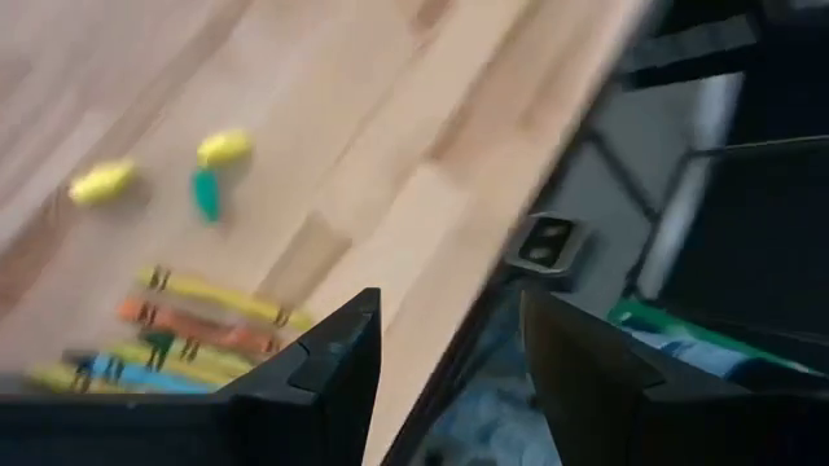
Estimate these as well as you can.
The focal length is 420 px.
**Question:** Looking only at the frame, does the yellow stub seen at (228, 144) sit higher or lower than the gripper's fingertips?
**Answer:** The yellow stub seen at (228, 144) is higher in the frame.

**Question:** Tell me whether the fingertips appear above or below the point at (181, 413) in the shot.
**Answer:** In the shot, the fingertips are above the point at (181, 413).

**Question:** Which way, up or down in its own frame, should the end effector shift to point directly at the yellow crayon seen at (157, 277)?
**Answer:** It's down in the gripper's frame.

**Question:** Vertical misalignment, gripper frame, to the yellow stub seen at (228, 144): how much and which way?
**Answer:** Around 2.8 cm up, I think.

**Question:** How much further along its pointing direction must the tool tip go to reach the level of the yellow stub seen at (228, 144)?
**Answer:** 11.1 cm more.

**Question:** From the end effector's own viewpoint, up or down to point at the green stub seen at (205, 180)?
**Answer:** It's up.

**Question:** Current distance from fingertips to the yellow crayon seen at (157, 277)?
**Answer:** Distance is 15.9 cm.

